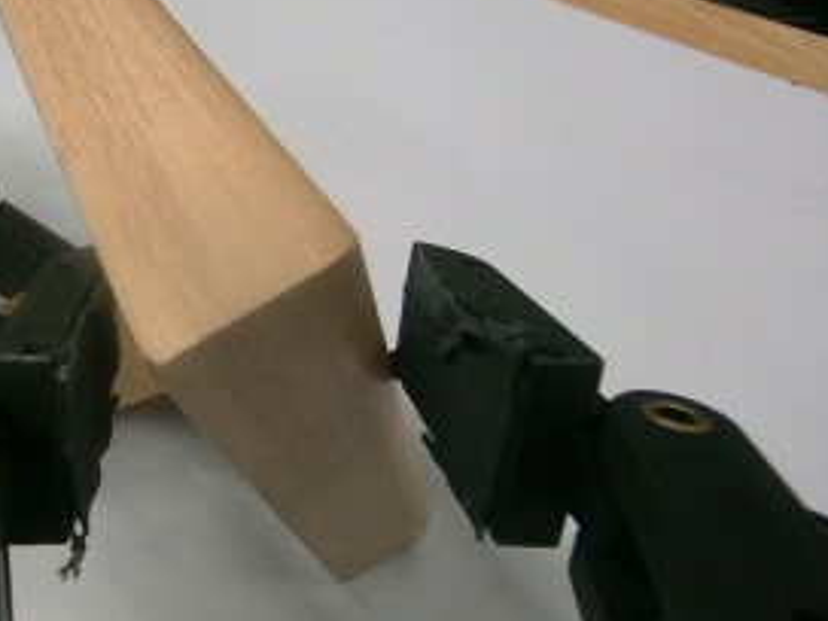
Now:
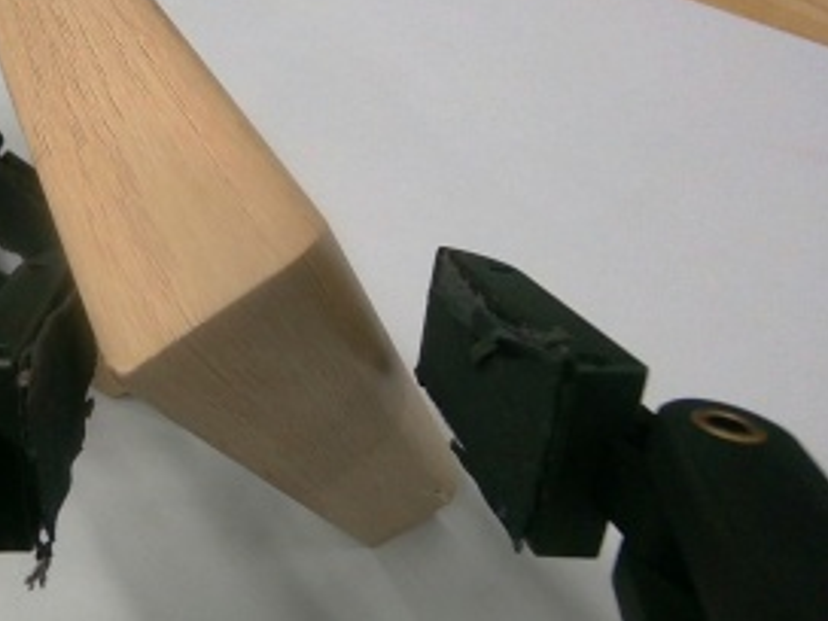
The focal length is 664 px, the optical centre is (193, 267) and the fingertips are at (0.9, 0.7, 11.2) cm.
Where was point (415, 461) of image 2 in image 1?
[396, 489]
